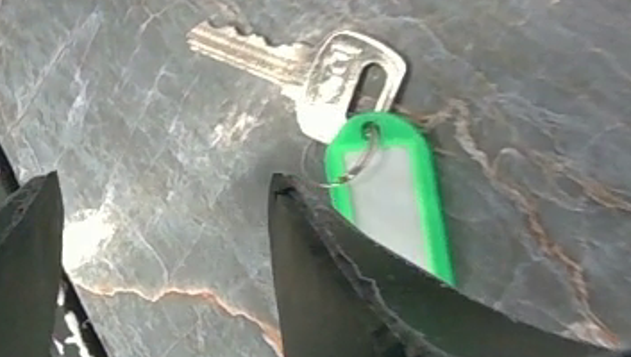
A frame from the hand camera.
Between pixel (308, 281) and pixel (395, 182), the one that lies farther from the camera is pixel (395, 182).
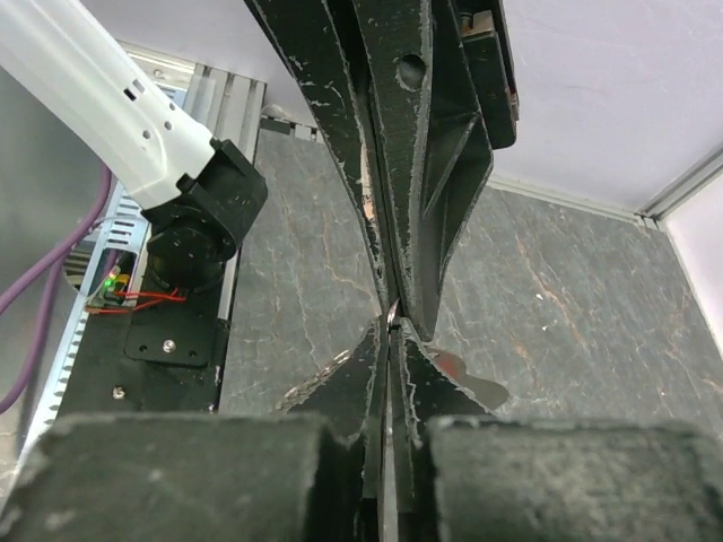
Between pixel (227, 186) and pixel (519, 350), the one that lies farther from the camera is pixel (519, 350).
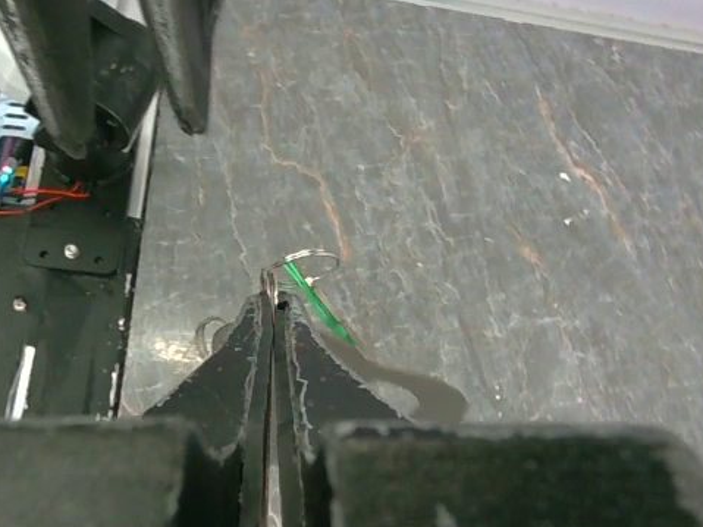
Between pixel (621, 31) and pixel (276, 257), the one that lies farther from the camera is pixel (621, 31).
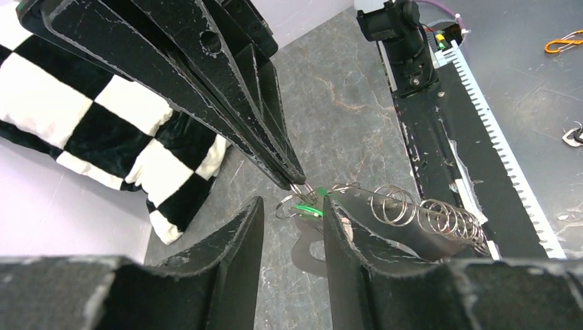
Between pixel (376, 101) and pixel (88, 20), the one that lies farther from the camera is pixel (376, 101).
